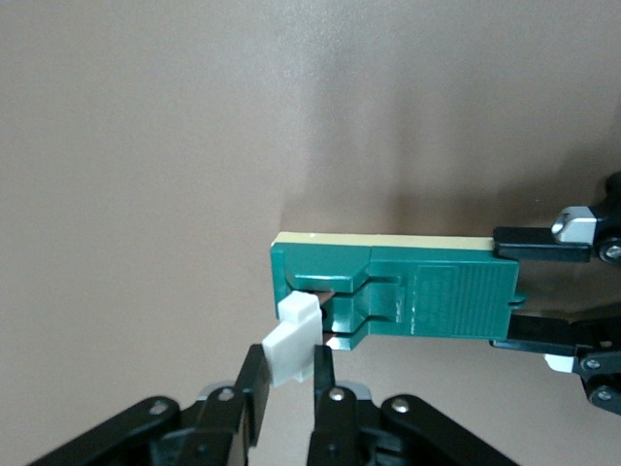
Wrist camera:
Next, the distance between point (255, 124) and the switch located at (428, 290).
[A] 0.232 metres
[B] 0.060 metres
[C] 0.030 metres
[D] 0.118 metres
D

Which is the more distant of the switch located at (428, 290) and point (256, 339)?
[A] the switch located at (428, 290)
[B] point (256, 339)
B

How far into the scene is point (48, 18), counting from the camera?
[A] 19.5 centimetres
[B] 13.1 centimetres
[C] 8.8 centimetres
A

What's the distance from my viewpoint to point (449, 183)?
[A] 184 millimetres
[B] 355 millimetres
A

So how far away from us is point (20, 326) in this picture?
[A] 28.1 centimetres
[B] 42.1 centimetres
A

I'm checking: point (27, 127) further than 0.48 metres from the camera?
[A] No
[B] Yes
A

